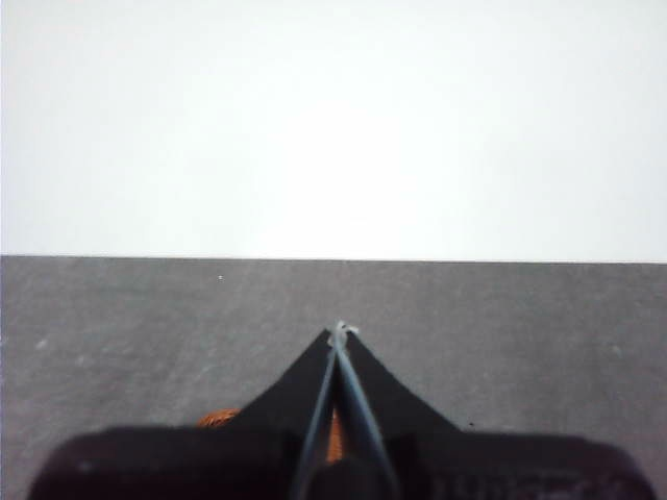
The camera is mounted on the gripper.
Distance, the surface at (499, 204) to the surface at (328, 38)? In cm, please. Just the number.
32.0

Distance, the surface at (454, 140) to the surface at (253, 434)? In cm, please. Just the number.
60.4

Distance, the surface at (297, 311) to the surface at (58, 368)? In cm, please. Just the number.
31.9

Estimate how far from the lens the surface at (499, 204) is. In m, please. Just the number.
0.663

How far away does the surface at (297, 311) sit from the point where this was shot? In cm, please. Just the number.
67.5

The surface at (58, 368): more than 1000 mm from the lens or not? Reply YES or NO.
NO

